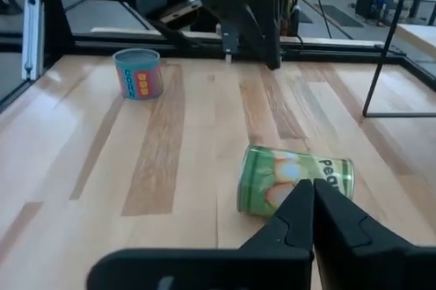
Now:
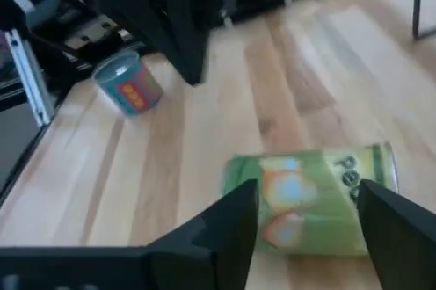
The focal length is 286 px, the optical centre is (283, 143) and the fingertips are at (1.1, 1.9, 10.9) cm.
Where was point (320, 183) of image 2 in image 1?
[310, 169]
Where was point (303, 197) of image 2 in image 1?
[299, 175]
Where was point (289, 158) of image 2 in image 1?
[289, 153]
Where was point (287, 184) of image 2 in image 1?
[290, 166]
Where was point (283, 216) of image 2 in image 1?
[283, 184]
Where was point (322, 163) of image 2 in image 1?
[312, 159]
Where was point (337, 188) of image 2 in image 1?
[318, 175]
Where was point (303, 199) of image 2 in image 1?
[299, 176]
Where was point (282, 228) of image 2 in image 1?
[278, 191]
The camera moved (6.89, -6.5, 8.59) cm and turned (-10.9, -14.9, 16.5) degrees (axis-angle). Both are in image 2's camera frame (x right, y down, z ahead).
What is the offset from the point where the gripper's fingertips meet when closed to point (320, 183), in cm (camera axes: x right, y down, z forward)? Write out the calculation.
Match in image 1: (310, 169)
Lens distortion: small
With the camera's turn undone = (310, 169) rotated by (10.9, 14.9, -16.5) degrees = (387, 94)
Parallax in y = 94 - 183 = -89 px
Pixels from centre = 94 - 143 = -49 px
Depth = (focal length * move down - pixels from centre * move ahead) / parallax = (286 * (-6.5) - (-49) * 8.59) / (-89) = (-1859 - (-420.91)) / (-89) = -1438.09 / (-89) = 16.2 cm
Right of the camera = (x - centre x) * depth / focal length = (320 - 283) * 16.2 / 286 = 2.1 cm
Down from the camera = (y - centre y) * depth / focal length = (183 - 143) * 16.2 / 286 = 2.3 cm
From the fingertips = (right, down, depth) - fingertips = (2.1, 2.3, 16.2) - (1.1, 1.9, 10.9) = (1.0, 0.4, 5.3) cm
Between the fingers? no
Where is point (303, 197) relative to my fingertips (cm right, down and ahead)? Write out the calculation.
Match in image 1: (299, 175)
Lens distortion: small
With the camera's turn undone = (299, 175) rotated by (10.9, 14.9, -16.5) degrees = (377, 104)
Parallax in y = 104 - 197 = -93 px
Pixels from centre = 104 - 143 = -39 px
Depth = (focal length * move down - pixels from centre * move ahead) / parallax = (286 * (-6.5) - (-39) * 8.59) / (-93) = (-1859 - (-335.01)) / (-93) = -1523.99 / (-93) = 16.4 cm
Right of the camera = (x - centre x) * depth / focal length = (303 - 283) * 16.4 / 286 = 1.1 cm
Down from the camera = (y - centre y) * depth / focal length = (197 - 143) * 16.4 / 286 = 3.1 cm
From the fingertips = (right, down, depth) - fingertips = (1.1, 3.1, 16.4) - (1.1, 1.9, 10.9) = (0.0, 1.2, 5.5) cm
Between the fingers? no
